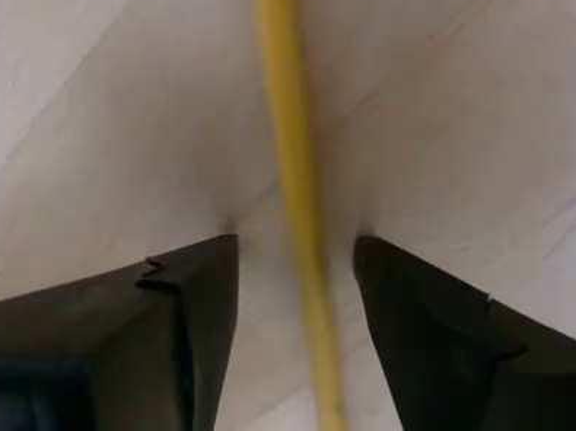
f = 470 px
How much do I need to move up or down, in my own frame, to center the gripper on the close pencil at 286,169?

Up: 2.3 cm.

Need depth of the close pencil at 286,169 from the camera.

9.6 cm.

